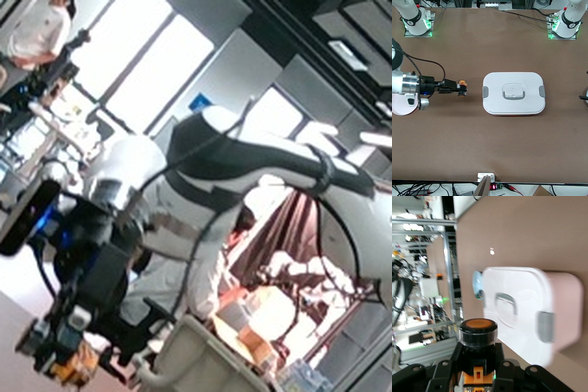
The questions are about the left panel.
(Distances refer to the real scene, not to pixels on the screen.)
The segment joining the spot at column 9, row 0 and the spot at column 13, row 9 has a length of 2 cm.
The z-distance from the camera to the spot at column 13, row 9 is 155 cm.
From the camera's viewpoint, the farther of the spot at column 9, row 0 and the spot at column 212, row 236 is the spot at column 9, row 0.
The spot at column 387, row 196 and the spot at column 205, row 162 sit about 24 cm from each other.
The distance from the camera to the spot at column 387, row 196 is 88 cm.
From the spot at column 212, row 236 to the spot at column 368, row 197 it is 19 cm.
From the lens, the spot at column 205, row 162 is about 78 cm away.
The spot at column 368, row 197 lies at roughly 85 cm from the camera.
